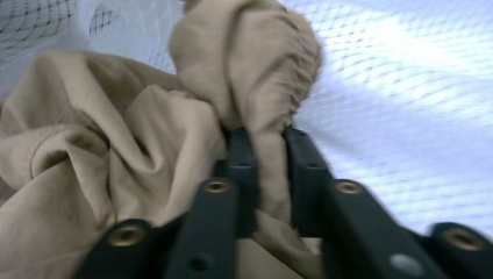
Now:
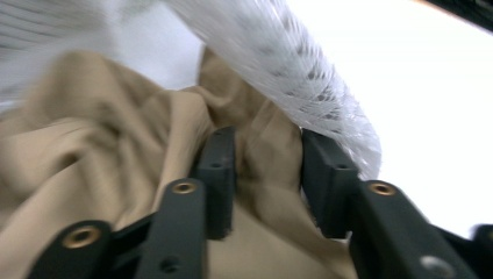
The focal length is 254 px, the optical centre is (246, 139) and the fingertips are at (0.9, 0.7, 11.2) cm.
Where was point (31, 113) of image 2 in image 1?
[13, 119]
